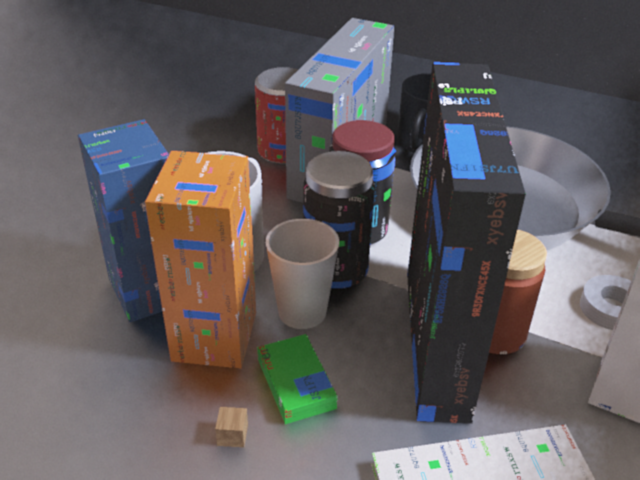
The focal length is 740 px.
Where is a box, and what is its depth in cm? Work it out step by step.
Location: (296, 378)
Endpoints: (271, 388), (322, 367)
Size in pixels = sqrt((322 - 271)^2 + (388 - 367)^2) = 55 px
Real size: about 5.3 cm
Depth = focal length * real size / size in pixels = 740 * 5.3 / 55 = 71.3 cm
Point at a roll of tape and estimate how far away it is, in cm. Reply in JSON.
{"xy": [597, 296], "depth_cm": 77.9}
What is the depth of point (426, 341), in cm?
62.7
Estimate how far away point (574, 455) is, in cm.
63.0
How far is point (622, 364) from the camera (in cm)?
64.7
